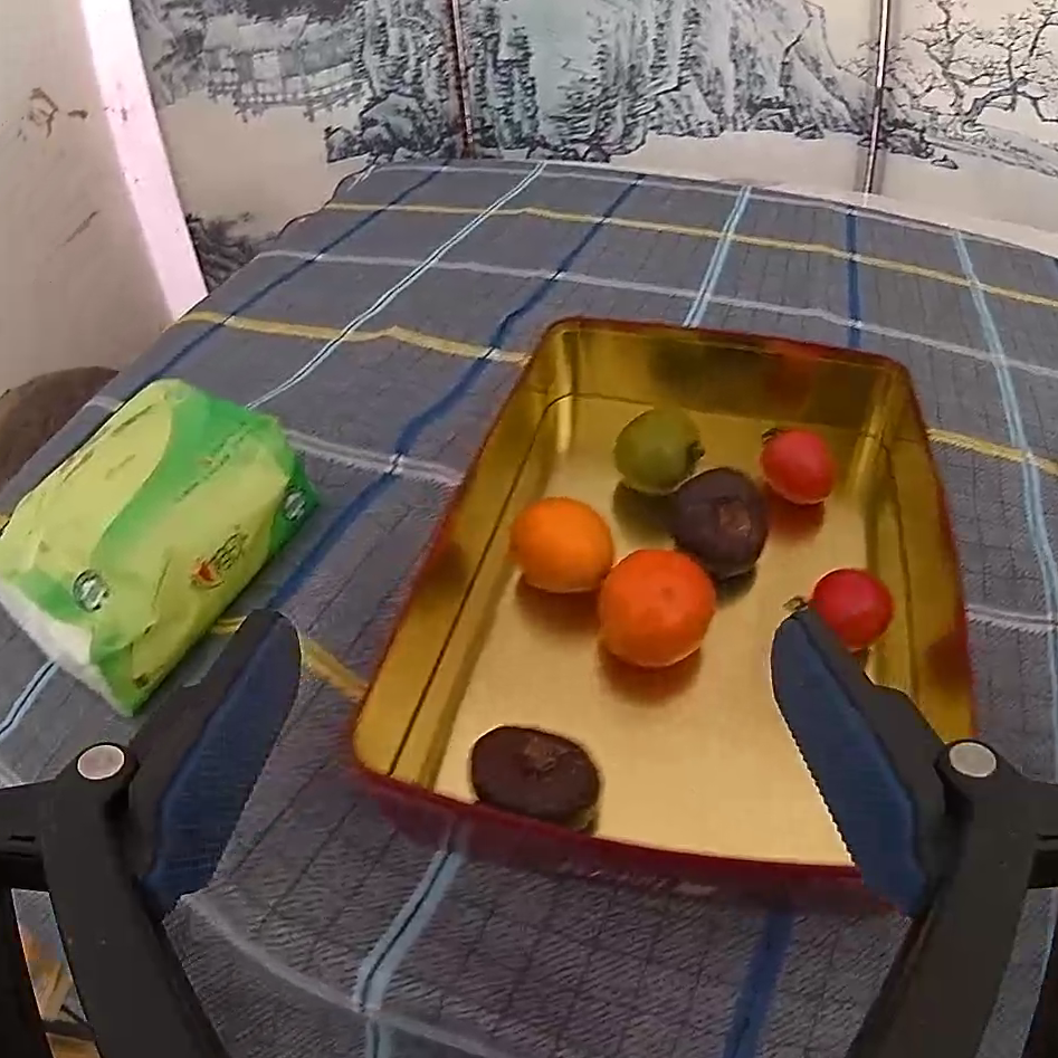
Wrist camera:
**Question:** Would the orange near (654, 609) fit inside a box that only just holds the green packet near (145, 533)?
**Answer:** Yes

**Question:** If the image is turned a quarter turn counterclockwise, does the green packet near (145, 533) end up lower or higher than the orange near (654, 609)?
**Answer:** Lower

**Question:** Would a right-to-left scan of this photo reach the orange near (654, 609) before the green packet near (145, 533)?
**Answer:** Yes

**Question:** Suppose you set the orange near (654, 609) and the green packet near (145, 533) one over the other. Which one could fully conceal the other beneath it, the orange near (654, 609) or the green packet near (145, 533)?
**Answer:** The green packet

